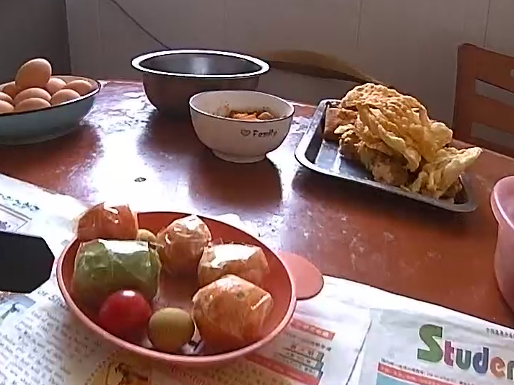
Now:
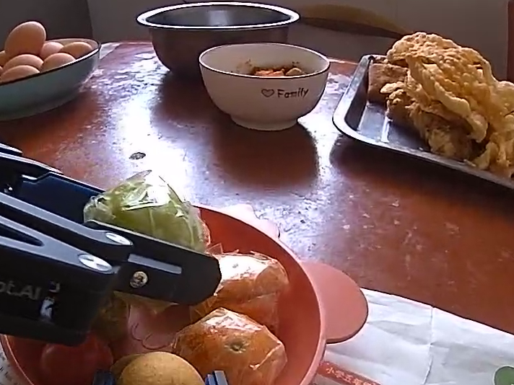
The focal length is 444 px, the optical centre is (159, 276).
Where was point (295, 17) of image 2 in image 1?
[266, 67]
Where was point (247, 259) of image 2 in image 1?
[239, 248]
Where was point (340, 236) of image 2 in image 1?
[301, 240]
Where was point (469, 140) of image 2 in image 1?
[405, 170]
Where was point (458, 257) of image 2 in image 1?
[392, 255]
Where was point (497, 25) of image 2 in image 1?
[449, 68]
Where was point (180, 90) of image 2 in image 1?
[168, 127]
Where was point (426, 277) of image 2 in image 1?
[366, 269]
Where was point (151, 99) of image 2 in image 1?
[143, 133]
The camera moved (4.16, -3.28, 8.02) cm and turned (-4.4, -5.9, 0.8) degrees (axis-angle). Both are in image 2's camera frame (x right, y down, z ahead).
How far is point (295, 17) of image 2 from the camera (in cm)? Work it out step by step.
Same point in image 1: (266, 67)
Lens distortion: too large to triangulate
Depth ≈ 42.7 cm
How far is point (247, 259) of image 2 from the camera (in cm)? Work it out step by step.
Same point in image 1: (239, 248)
Lens distortion: small
Corrected for the turn = (239, 248) rotated by (4.4, 5.9, -0.8) degrees = (287, 211)
Parallax in y = 211 − 259 = -48 px
Pixels from centre = 211 − 276 = -65 px
Depth = (focal length × move down − pixels from centre × move ahead) / parallax = (444 × (-3.28) − (-65) × 8.02) / (-48) = (-1456.32 − (-521.3)) / (-48) = -935.02 / (-48) = 19.5 cm
